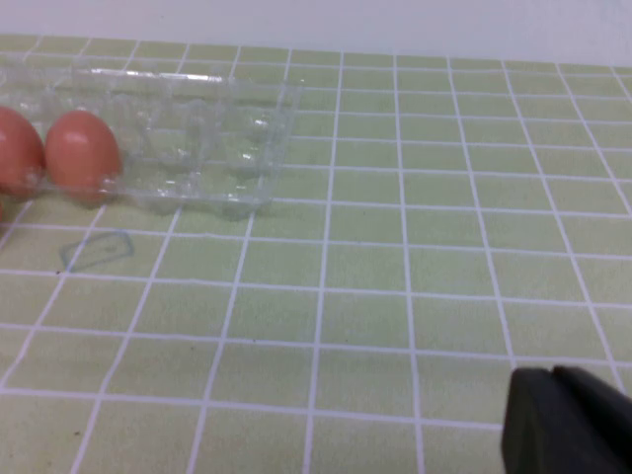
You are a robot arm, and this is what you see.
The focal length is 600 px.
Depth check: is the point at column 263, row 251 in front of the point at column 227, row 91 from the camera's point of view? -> Yes
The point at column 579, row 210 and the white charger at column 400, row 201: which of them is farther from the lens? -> Not in view
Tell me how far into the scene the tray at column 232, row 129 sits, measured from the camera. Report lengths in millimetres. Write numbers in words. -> Four hundred fifty-six millimetres
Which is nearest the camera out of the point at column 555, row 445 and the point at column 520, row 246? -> The point at column 555, row 445
